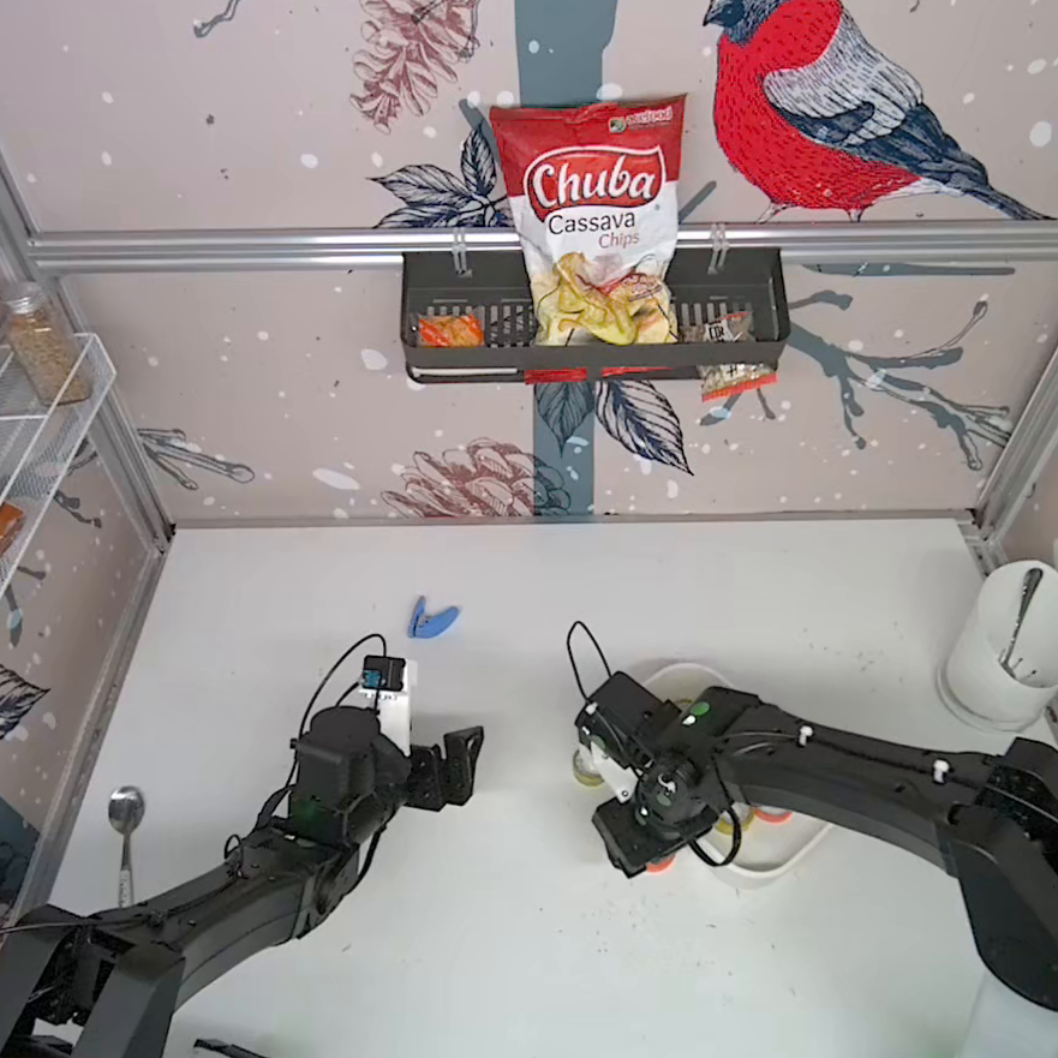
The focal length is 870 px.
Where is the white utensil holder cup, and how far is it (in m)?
(1017, 649), 0.976 m
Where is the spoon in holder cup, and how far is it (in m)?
(1029, 587), 0.964 m
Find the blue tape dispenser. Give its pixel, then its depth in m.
(425, 623), 1.092 m
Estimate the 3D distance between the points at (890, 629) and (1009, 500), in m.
0.303
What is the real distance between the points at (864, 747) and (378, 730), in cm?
37.2
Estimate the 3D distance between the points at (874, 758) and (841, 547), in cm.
73.2
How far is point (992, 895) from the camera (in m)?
0.465
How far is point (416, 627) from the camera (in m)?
1.083
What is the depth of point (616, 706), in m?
0.723
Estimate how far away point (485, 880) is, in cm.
89.9
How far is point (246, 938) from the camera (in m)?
0.570
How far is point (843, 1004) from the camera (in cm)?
82.7
